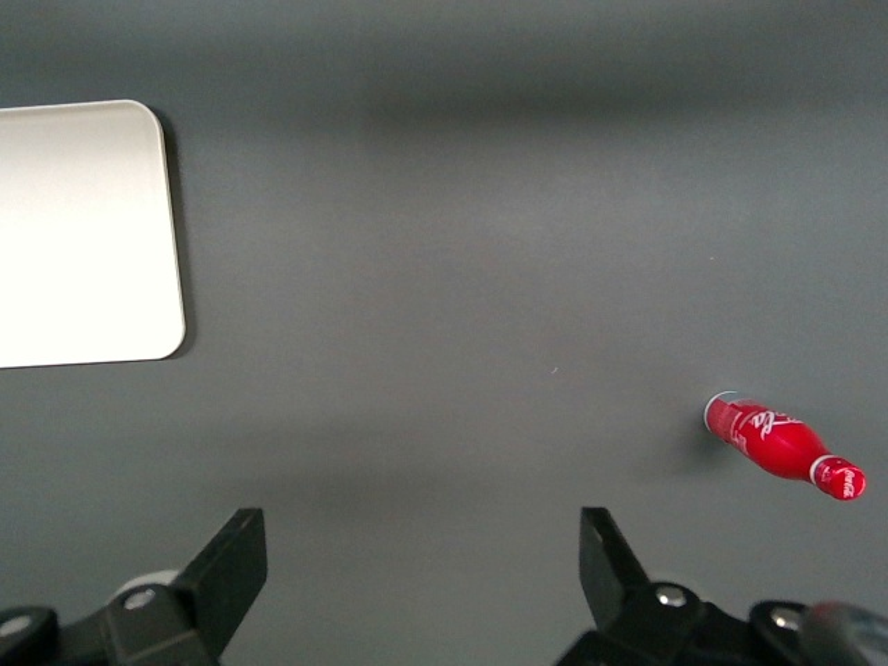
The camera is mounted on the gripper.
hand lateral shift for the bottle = Right: 27.6 centimeters
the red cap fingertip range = 36.1 centimeters
